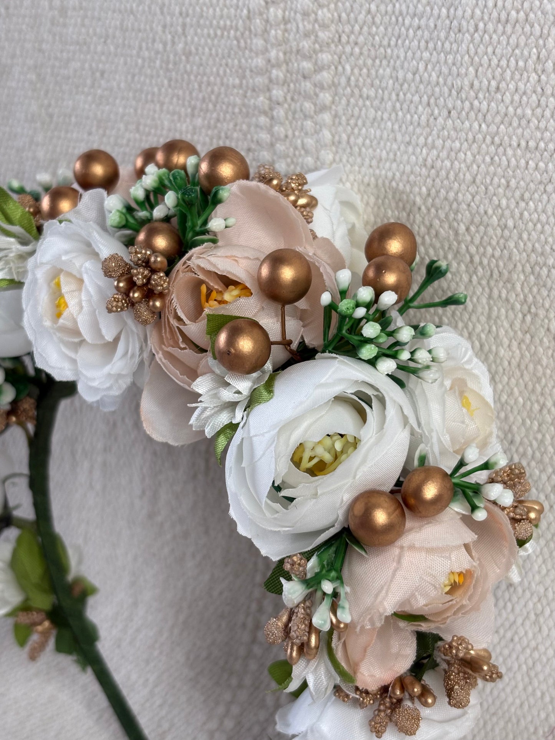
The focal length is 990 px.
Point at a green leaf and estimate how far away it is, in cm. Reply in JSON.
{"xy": [32, 570], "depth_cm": 27.9}
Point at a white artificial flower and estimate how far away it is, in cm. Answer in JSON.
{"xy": [80, 308], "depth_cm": 21.8}
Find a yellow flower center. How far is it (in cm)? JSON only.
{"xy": [324, 454], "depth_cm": 19.5}
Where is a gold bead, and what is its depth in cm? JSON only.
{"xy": [376, 518], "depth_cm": 18.7}
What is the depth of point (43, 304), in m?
0.222
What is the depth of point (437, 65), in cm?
22.3
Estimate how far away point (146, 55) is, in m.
0.264
